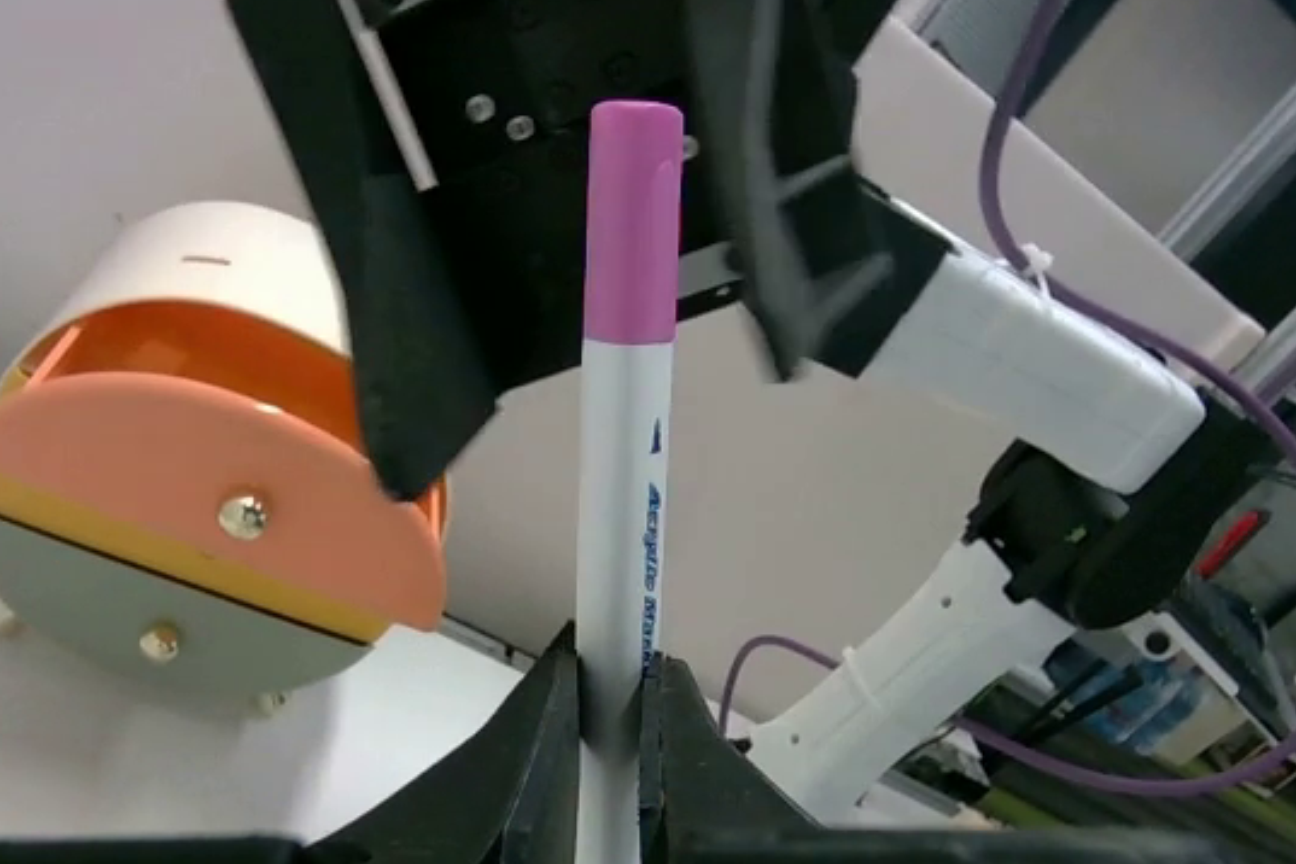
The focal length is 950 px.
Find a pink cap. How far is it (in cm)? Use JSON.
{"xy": [635, 136], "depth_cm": 11.9}
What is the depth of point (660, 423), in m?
0.135
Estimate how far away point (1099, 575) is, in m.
0.458
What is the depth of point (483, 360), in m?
0.235
